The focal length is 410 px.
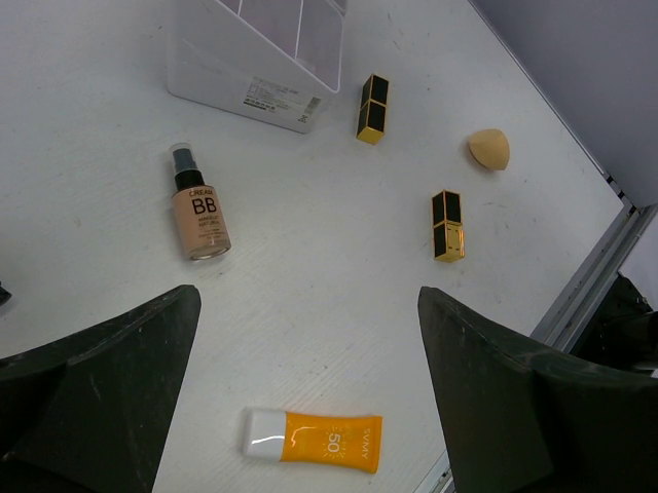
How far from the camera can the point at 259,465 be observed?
0.309m

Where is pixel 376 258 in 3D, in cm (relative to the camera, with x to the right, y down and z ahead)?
(5.5, 0.8, 40.3)

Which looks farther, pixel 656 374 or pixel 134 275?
pixel 656 374

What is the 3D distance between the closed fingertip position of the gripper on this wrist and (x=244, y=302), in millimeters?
202

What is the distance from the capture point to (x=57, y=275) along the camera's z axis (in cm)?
29.4

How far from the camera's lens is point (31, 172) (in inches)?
12.08

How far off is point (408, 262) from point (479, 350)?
1.081ft

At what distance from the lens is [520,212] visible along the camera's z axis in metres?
0.503

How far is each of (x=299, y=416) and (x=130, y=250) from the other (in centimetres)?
18.7

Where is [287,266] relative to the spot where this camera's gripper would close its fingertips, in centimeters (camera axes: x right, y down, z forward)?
(-2.5, -0.2, 21.5)

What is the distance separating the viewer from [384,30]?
505 millimetres

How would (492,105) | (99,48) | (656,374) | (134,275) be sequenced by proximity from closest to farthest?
(134,275), (99,48), (656,374), (492,105)

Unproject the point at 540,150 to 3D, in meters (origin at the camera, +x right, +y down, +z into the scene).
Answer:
(0.303, -0.139, 0.554)

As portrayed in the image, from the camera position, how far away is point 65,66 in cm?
34.0

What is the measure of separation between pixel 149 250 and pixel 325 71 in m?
0.223

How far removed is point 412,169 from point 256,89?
0.197m

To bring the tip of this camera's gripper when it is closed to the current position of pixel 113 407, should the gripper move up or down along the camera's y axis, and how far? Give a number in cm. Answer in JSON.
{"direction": "down", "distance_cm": 1.9}

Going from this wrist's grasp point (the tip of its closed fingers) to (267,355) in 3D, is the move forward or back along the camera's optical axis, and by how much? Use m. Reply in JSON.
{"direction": "forward", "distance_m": 0.186}

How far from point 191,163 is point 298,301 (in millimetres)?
148

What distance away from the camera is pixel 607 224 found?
564 mm

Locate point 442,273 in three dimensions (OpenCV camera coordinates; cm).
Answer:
(12.9, 2.5, 42.8)

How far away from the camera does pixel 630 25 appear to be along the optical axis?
1.751 feet

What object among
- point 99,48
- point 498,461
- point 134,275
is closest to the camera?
point 498,461

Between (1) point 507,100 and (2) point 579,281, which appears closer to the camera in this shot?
(2) point 579,281

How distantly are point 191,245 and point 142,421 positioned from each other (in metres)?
0.216

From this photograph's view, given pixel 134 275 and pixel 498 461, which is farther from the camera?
pixel 134 275

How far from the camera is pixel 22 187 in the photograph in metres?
0.301
